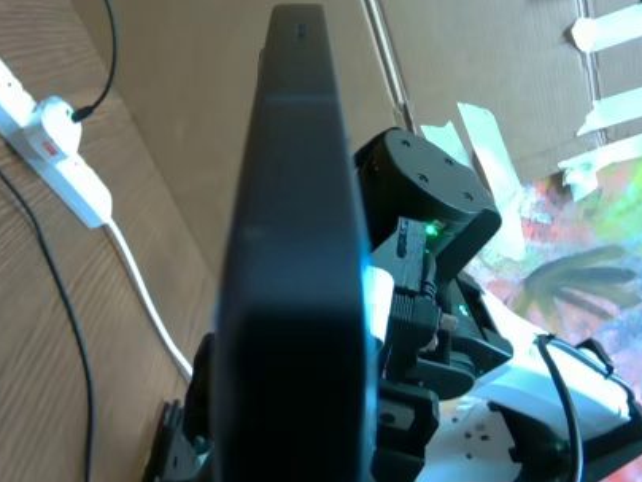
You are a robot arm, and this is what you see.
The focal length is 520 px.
how far between the spot at pixel (x=15, y=139) and the spot at pixel (x=641, y=242)
Report lengths in cm. Tell me briefly. Answer: About 107.1 cm, straight-line.
distance from camera to the spot at pixel (x=375, y=132), in cm? Tell me briefly. Answer: Estimated at 91.8 cm.
Guess how far the spot at pixel (x=81, y=380) is from the lens. Report lengths in cm. Tell me briefly. Answer: I'd estimate 47.4 cm.
Of the spot at pixel (x=618, y=70) and the spot at pixel (x=69, y=35), which lies nearer to the camera? Tell me briefly. Answer: It's the spot at pixel (x=69, y=35).
I want the one farther from the camera, the spot at pixel (x=641, y=242) or the spot at pixel (x=228, y=113). Tell me briefly. Answer: The spot at pixel (x=641, y=242), by depth.
Guess how far the spot at pixel (x=15, y=139) is from the lens. Report lengths in cm. Tell me briefly. Answer: Depth: 49.0 cm.
Find the distance between the spot at pixel (x=69, y=35) and the spot at pixel (x=375, y=132). Report lengths in cm. Tell me briefly. Answer: Around 51.2 cm.
